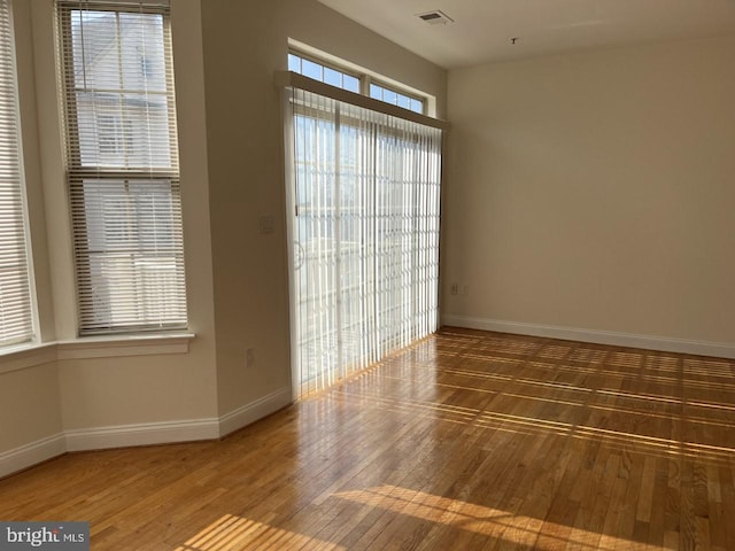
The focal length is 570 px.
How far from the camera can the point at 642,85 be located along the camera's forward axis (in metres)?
5.06

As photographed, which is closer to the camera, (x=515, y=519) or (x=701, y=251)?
(x=515, y=519)

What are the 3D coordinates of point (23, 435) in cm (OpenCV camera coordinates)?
(-178, 83, 293)

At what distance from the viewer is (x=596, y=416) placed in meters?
3.68

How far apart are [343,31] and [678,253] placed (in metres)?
3.47

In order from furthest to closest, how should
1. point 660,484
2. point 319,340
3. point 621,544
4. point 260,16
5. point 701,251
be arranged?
point 701,251, point 319,340, point 260,16, point 660,484, point 621,544

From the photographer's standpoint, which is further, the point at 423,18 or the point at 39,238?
the point at 423,18

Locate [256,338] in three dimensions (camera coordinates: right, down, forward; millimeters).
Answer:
(-699, 395, 3568)

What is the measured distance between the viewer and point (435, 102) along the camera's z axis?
5.78 metres

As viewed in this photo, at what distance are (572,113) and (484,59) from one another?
1003 millimetres

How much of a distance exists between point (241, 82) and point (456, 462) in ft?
8.13

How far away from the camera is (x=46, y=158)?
297 centimetres

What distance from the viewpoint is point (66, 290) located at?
305 cm

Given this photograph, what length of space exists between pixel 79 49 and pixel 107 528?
2373 millimetres

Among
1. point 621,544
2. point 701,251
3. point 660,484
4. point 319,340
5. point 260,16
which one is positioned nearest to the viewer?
point 621,544

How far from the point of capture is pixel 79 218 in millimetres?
3057

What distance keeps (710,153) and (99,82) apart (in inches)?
187

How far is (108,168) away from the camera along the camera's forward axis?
3068 millimetres

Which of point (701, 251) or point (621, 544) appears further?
point (701, 251)

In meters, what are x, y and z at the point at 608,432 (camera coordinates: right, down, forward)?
(1.45, 0.95, 3.42)

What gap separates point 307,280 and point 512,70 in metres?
3.27

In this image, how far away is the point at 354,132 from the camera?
432 cm

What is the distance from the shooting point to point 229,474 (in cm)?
288
